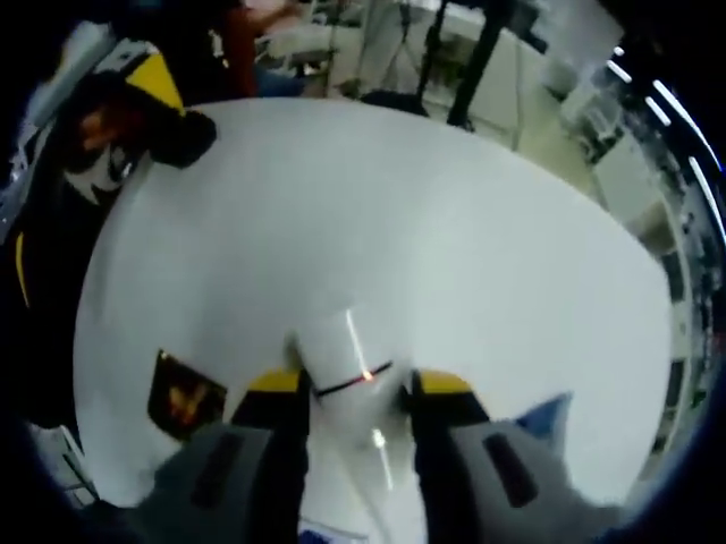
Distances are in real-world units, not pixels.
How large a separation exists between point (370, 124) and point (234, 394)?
24.2cm

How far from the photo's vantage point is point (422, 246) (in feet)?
0.511

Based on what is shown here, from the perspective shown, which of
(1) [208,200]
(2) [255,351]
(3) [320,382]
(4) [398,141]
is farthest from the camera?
(4) [398,141]

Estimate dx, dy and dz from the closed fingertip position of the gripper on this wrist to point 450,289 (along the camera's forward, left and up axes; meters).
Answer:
(0.020, -0.048, 0.042)

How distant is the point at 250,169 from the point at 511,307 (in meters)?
0.228

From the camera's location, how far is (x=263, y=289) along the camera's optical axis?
0.454 feet

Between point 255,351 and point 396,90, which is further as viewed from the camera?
point 396,90

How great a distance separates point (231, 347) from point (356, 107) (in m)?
0.238

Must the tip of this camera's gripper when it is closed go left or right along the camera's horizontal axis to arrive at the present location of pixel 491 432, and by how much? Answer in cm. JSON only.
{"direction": "right", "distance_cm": 2.8}

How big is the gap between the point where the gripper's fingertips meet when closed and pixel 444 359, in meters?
0.040

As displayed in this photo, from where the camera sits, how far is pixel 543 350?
138 mm

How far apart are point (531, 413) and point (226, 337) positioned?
22.3cm

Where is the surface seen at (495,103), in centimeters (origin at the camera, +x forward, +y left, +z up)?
(116.3, -93.9, 116.2)

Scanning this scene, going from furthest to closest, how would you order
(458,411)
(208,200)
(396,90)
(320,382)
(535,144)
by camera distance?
(535,144) → (396,90) → (208,200) → (320,382) → (458,411)

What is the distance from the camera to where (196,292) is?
13.3 centimetres

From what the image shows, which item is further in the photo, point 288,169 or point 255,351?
point 288,169

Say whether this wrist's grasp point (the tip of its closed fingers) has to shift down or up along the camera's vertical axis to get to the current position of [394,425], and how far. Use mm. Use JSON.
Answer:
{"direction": "down", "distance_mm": 26}

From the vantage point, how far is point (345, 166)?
172 mm

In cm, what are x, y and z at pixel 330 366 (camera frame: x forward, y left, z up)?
(10.3, 1.4, -4.5)

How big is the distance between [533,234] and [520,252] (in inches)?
1.23

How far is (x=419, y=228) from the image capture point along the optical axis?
0.525 feet

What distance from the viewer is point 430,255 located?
15.4 centimetres

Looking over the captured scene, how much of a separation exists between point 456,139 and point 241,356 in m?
0.258

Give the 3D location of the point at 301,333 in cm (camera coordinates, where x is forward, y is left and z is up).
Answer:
(10.8, 2.8, -3.1)

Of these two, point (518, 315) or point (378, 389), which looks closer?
point (378, 389)

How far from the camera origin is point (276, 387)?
83 millimetres

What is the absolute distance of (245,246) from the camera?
146mm
